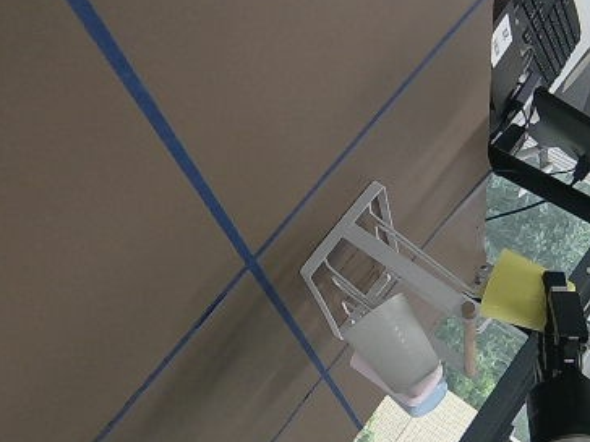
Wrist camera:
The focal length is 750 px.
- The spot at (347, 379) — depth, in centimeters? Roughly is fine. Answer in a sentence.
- Seen from the camera, the spot at (347, 379) lies at a depth of 114 centimeters.
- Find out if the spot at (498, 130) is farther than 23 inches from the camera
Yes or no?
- yes
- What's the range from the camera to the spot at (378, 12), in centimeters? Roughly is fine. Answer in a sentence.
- The estimated depth of the spot at (378, 12) from the camera is 63 centimeters.
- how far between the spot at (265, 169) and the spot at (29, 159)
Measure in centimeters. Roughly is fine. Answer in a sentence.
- The Euclidean distance from the spot at (265, 169) to the spot at (29, 159) measures 23 centimeters.
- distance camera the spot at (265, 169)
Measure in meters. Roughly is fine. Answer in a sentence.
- Seen from the camera, the spot at (265, 169) lies at a depth of 0.63 meters.
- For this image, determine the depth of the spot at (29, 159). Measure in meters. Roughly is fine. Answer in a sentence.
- Seen from the camera, the spot at (29, 159) lies at a depth of 0.42 meters.
